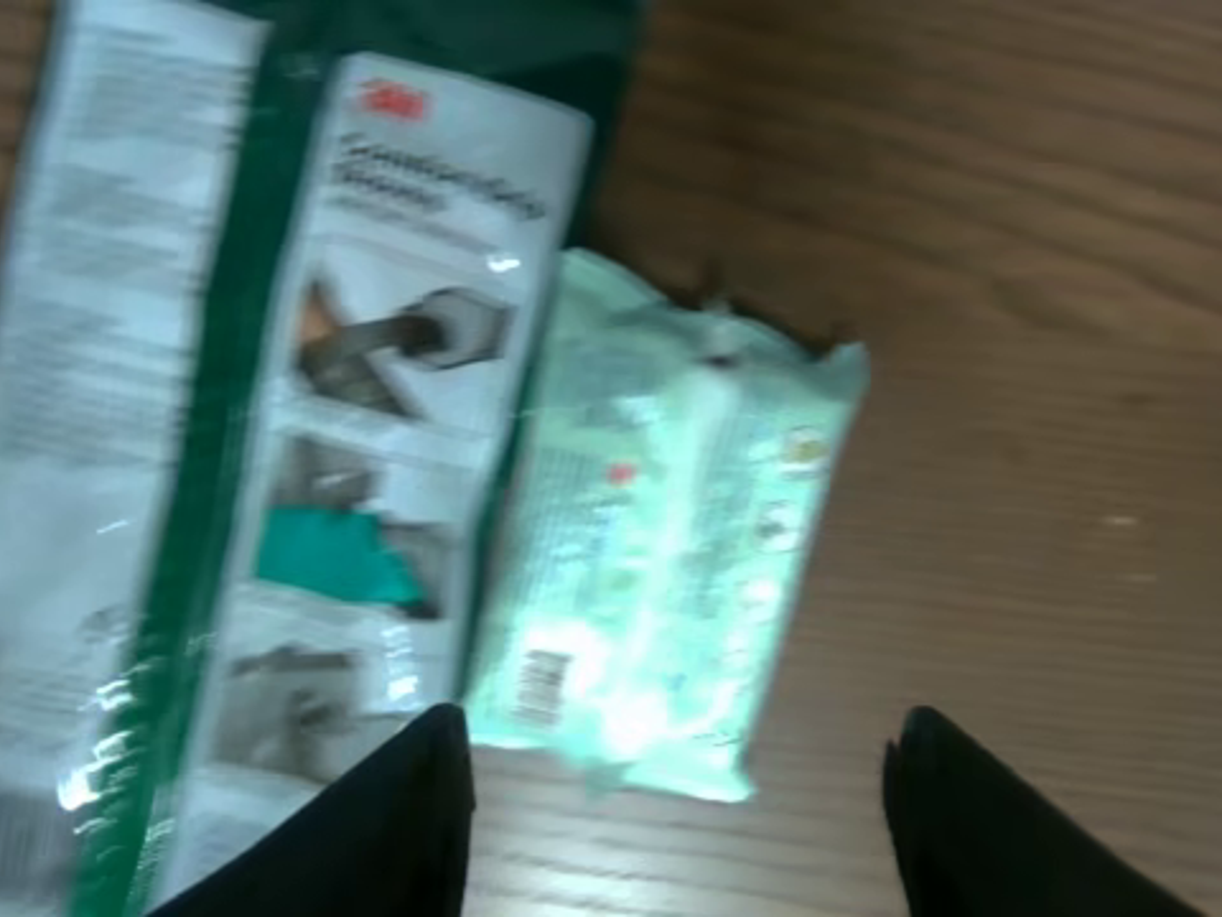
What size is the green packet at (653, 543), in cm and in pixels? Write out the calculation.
Real span ≈ 12.4 cm
Edge pixels: (590, 769), (719, 308)
Span in the image = √((719 − 590)² + (769 − 308)²) = 479 px
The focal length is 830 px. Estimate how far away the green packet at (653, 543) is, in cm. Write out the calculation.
Distance from the camera = focal length × real span ÷ span in the image = 830 × 12.4 ÷ 479 = 21.5 cm
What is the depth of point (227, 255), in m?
0.20
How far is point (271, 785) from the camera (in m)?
0.21
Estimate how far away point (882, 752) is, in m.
0.24
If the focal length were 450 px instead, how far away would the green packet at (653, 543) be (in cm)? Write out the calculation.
Distance from the camera = focal length × real span ÷ span in the image = 450 × 12.4 ÷ 479 = 11.6 cm
